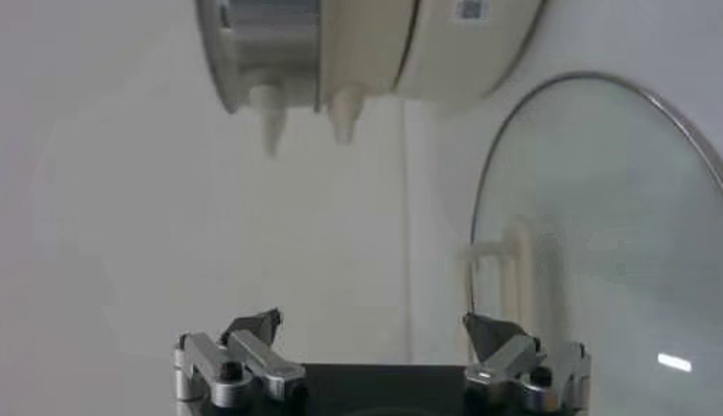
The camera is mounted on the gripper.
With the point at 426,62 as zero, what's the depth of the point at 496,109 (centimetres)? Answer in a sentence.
The difference in camera distance, the point at 496,109 minus the point at 426,62, is 6.0 centimeters.
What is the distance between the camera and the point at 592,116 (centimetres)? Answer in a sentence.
The depth of the point at 592,116 is 26.9 centimeters.
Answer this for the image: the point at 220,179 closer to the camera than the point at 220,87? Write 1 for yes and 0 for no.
0
